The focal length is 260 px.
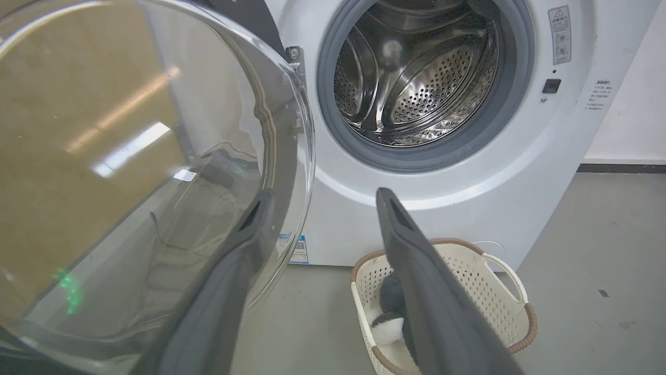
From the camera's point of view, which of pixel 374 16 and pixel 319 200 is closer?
pixel 319 200

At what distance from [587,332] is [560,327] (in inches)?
2.22

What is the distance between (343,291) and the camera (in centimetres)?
64.4

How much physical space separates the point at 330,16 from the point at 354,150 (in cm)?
22.6

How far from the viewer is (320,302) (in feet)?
2.05

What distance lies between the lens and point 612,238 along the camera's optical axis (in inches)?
28.64

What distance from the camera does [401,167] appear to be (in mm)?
506

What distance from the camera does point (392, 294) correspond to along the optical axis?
0.53m

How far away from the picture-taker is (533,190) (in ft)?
1.59

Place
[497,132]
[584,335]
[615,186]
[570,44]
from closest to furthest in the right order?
[570,44] → [497,132] → [584,335] → [615,186]

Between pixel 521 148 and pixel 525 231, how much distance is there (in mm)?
208

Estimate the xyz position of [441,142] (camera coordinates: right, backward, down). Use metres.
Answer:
(0.213, -0.494, -0.076)

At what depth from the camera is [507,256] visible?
596mm

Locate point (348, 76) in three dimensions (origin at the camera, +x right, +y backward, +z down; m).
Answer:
(0.052, -0.778, -0.322)

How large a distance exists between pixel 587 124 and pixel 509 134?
11.6 centimetres

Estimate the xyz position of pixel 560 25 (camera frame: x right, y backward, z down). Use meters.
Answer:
(0.329, -0.344, -0.225)

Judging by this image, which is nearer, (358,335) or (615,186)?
(358,335)

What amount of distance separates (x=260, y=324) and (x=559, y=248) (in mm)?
854

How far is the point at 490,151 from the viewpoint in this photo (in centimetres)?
46.8

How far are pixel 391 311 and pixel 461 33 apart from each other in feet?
2.28

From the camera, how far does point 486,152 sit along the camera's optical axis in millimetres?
471

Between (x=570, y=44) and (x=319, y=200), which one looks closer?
(x=570, y=44)

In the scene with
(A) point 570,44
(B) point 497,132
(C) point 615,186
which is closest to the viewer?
(A) point 570,44
